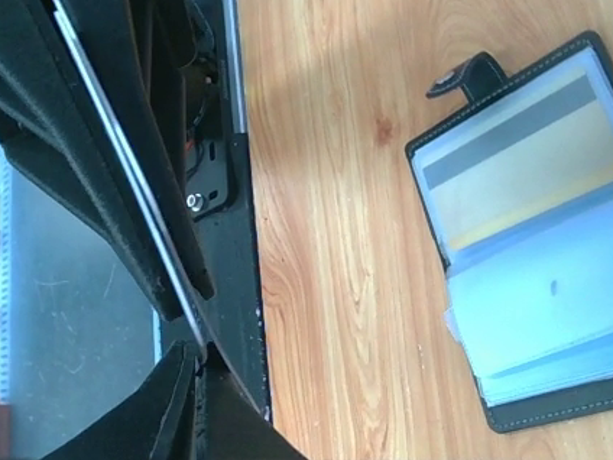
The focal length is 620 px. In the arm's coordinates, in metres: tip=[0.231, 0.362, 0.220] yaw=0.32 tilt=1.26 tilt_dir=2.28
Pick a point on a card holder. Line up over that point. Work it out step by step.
Card holder: at (590, 317)
Where the gripper would land: (537, 376)
Gap right in the picture: about 0.027 m
Gap up in the picture: about 0.023 m
Picture right, in the arm's axes = (cos(yaw), sin(yaw)) = (cos(0.32), sin(0.32)) = (0.949, 0.315)
Picture up, in the arm's axes = (-sin(yaw), cos(yaw)) = (-0.315, 0.949)
Move = gap right * picture right + gap up * picture up = 0.027 * (0.949, 0.315) + 0.023 * (-0.315, 0.949) = (0.018, 0.030) m
Target = tip + move = (0.231, 0.362) + (0.018, 0.030) = (0.249, 0.392) m
Length of the move = sqrt(0.018^2 + 0.030^2) = 0.035 m
Lined up before the move (within 0.02 m)? 0.035 >= 0.02, so no
